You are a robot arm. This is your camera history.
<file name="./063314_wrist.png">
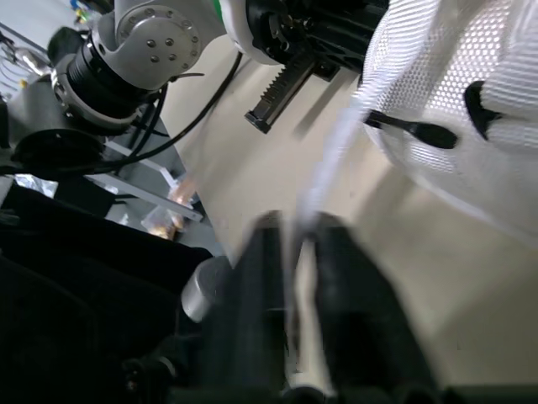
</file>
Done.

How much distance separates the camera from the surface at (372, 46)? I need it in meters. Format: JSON {"estimate_m": 0.100}
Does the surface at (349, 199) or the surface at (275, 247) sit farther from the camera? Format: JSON {"estimate": "surface at (349, 199)"}
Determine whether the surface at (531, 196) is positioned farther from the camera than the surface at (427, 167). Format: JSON {"estimate": false}
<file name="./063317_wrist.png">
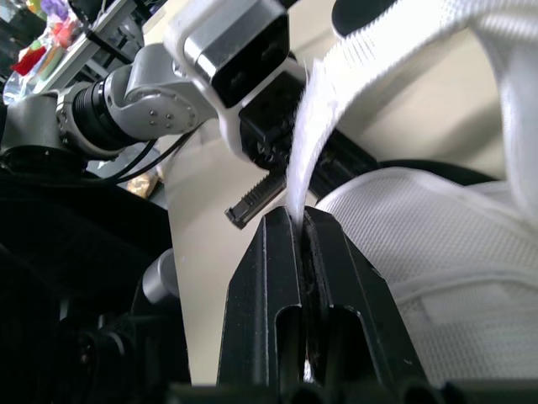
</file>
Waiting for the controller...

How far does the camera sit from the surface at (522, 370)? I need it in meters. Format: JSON {"estimate_m": 0.079}
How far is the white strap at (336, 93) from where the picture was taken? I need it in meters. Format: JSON {"estimate_m": 0.078}
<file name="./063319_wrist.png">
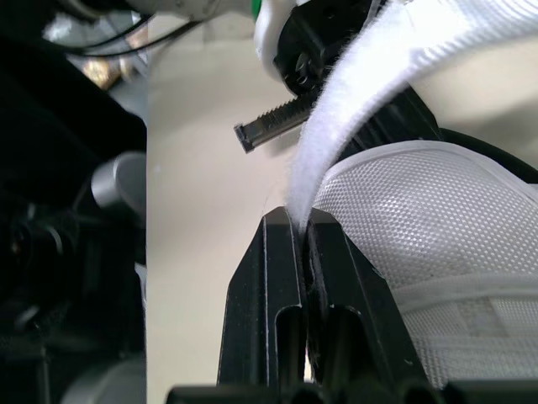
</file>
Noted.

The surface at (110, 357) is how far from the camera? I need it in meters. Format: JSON {"estimate_m": 0.289}
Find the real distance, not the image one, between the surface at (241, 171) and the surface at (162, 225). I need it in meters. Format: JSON {"estimate_m": 0.061}
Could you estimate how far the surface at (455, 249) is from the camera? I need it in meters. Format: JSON {"estimate_m": 0.091}
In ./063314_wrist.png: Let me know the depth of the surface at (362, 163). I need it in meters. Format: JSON {"estimate_m": 0.158}
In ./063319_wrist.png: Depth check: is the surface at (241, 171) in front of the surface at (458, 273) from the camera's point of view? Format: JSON {"estimate": false}
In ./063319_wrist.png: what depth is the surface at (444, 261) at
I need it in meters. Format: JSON {"estimate_m": 0.090}
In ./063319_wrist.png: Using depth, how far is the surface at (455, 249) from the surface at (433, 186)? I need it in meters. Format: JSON {"estimate_m": 0.020}
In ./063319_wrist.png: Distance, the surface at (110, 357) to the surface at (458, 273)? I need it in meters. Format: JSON {"estimate_m": 0.302}
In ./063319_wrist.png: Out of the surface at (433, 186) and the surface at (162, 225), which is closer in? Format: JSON {"estimate": "surface at (433, 186)"}
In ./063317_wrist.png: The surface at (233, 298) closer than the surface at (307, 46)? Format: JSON {"estimate": true}
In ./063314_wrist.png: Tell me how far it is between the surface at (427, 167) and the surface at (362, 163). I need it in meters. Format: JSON {"estimate_m": 0.059}
